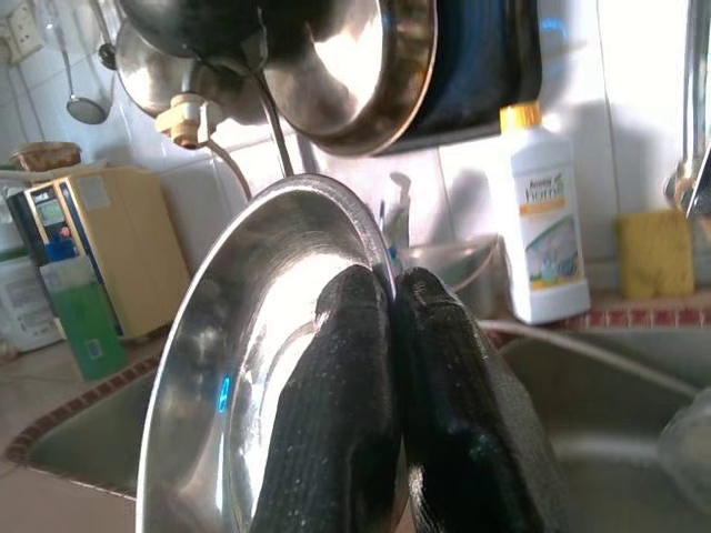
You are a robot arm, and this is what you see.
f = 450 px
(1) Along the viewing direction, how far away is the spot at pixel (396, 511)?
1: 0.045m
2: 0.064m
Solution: 2
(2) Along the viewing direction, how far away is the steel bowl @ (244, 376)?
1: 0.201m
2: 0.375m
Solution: 1
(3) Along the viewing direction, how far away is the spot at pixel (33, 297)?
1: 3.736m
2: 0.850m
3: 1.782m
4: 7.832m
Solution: 2
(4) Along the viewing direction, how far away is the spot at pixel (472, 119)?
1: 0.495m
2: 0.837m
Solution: 1
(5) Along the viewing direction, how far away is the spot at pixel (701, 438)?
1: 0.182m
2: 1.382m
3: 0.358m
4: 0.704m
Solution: 3
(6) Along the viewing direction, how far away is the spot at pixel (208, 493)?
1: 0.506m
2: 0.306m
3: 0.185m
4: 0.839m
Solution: 3
